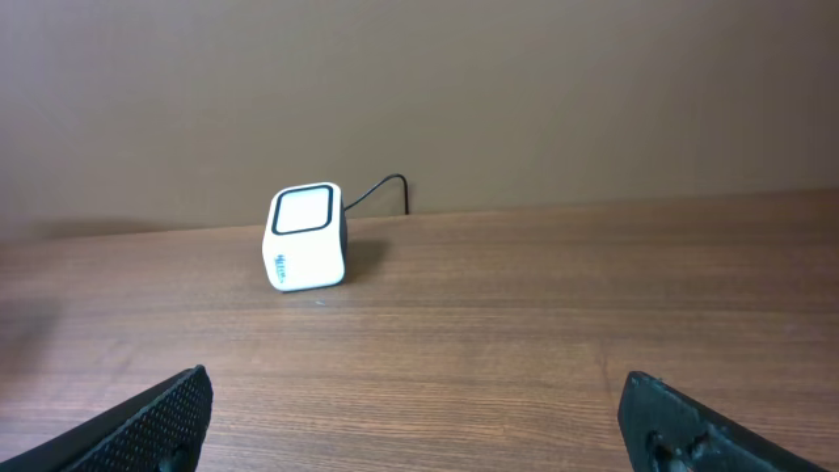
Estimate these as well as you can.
The fingertips would draw level with the white barcode scanner after a forward move of 0.36 meters.
The lateral shift required before the jaws line up with the white barcode scanner is 0.13 meters to the left.
